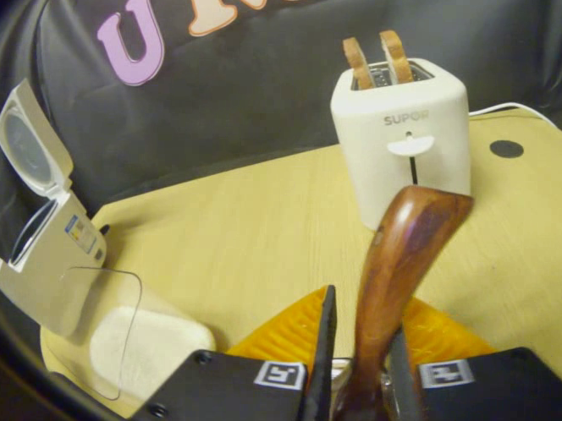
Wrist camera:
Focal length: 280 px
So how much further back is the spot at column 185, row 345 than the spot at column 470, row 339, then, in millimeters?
161

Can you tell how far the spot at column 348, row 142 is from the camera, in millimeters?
229

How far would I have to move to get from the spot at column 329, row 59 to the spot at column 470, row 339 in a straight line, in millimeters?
546

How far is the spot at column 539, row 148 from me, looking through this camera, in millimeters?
269

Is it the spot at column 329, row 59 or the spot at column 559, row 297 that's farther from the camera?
spot at column 329, row 59

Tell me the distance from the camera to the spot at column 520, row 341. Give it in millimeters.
134

